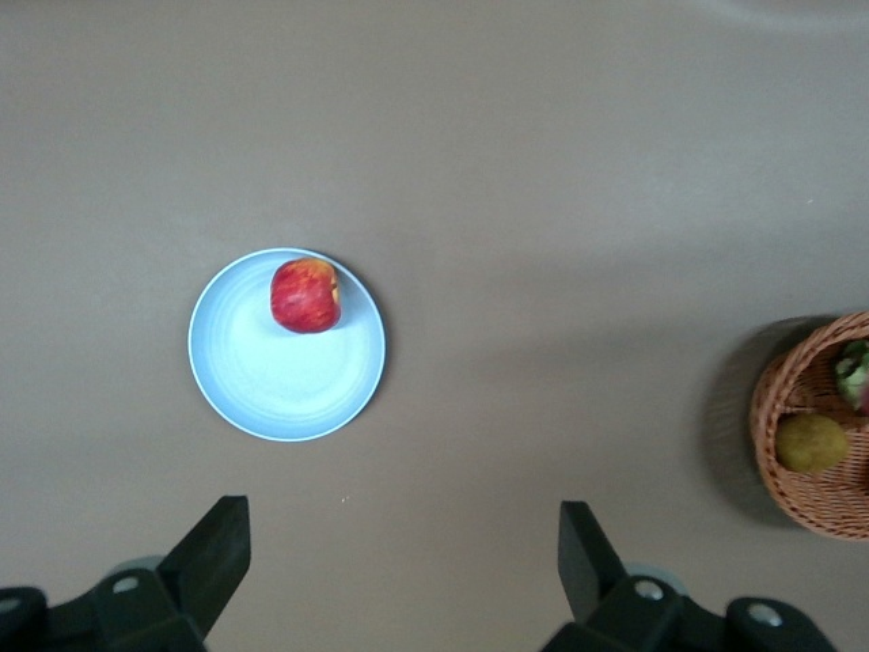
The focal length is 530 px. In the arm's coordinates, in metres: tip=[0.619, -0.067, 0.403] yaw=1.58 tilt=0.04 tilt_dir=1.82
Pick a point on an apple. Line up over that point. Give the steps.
Apple: at (306, 304)
Going straight down, the gripper lands at: (415, 360)
Gap right in the image: about -0.101 m
Gap up in the image: about 0.064 m
Image right, in the arm's axes = (cos(yaw), sin(yaw)) = (cos(1.58), sin(1.58)) = (-0.009, 1.000)
Image up, in the arm's axes = (-sin(yaw), cos(yaw)) = (-1.000, -0.009)
Move = gap right * image right + gap up * image up = -0.101 * (-0.009, 1.000) + 0.064 * (-1.000, -0.009) = (-0.063, -0.102) m
Target = tip + move = (0.619, -0.067) + (-0.063, -0.102) = (0.556, -0.169) m
Distance to move = sqrt((-0.063)^2 + (-0.102)^2) = 0.120 m
Lined up to begin with (within 0.02 m)? 0.120 >= 0.02, so no
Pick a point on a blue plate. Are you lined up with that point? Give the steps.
Blue plate: at (285, 386)
Going straight down, the gripper lands at: (415, 360)
Gap right in the image: about -0.138 m
Gap up in the image: about -0.023 m
Image right, in the arm's axes = (cos(yaw), sin(yaw)) = (cos(1.58), sin(1.58)) = (-0.009, 1.000)
Image up, in the arm's axes = (-sin(yaw), cos(yaw)) = (-1.000, -0.009)
Move = gap right * image right + gap up * image up = -0.138 * (-0.009, 1.000) + (-0.023) * (-1.000, -0.009) = (0.024, -0.138) m
Target = tip + move = (0.619, -0.067) + (0.024, -0.138) = (0.643, -0.205) m
Distance to move = sqrt(0.024^2 + (-0.138)^2) = 0.140 m
Lined up (within 0.02 m)? 0.140 >= 0.02, so no
